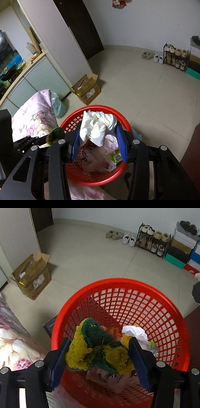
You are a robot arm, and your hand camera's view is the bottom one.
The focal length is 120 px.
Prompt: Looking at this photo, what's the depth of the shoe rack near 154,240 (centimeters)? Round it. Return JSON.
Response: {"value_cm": 124}

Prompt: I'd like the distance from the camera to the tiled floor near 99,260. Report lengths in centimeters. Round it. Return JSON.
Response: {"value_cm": 122}

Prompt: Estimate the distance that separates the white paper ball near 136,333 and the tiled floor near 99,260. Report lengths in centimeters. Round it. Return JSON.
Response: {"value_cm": 113}

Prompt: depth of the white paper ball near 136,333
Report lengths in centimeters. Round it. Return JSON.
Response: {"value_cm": 22}

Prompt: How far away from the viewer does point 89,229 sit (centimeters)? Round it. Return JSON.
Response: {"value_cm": 161}

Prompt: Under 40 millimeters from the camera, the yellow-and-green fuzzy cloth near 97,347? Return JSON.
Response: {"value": false}

